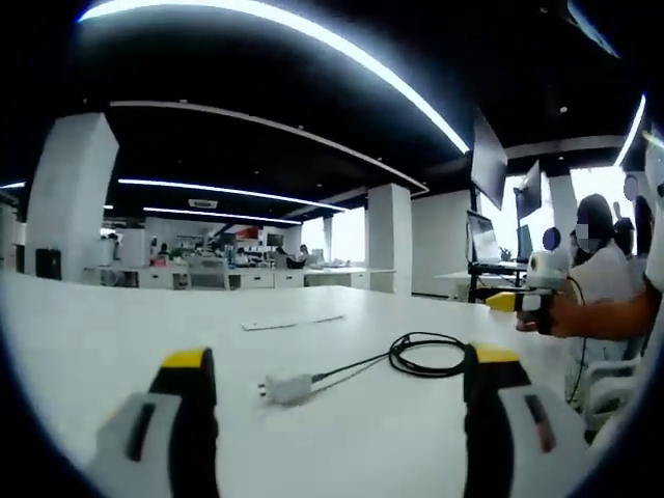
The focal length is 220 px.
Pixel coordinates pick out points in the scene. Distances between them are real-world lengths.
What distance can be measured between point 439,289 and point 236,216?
19.401ft

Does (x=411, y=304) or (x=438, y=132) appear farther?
(x=438, y=132)

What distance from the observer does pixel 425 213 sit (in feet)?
17.588

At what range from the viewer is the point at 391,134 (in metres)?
2.982

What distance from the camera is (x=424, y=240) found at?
5301 millimetres

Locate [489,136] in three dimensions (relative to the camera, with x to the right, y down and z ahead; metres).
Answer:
(0.707, -0.514, 0.730)

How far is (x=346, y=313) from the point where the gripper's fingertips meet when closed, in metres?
0.557

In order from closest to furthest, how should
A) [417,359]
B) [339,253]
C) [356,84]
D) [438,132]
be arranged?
1. [417,359]
2. [356,84]
3. [438,132]
4. [339,253]

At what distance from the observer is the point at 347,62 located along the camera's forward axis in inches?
64.62

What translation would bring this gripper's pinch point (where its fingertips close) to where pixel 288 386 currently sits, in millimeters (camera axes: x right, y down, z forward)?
(-51, 107, 84)

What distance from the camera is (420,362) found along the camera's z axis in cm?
30.8

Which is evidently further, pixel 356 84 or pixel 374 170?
pixel 374 170

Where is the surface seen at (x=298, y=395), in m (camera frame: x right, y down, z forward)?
(-0.045, 0.175, 0.213)

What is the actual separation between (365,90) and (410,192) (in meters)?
3.545

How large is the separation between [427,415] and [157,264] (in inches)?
122.11

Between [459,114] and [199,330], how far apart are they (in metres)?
3.284

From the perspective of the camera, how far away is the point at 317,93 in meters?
2.116

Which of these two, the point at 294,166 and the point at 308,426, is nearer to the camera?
the point at 308,426

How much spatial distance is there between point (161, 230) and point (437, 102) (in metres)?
7.448

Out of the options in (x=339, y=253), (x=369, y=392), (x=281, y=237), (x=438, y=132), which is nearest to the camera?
(x=369, y=392)

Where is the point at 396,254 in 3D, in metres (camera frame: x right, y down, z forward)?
(1.292, 0.152, 4.561)

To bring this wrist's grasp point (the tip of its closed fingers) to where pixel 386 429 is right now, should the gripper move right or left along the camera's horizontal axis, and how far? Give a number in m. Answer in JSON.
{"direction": "right", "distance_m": 0.053}

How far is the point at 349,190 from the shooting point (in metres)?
5.299

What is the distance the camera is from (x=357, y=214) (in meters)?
6.204

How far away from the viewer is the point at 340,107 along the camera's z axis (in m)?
2.387

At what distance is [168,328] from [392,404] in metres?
0.486

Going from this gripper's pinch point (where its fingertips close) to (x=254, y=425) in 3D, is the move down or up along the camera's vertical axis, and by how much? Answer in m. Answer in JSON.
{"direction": "down", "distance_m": 0.130}
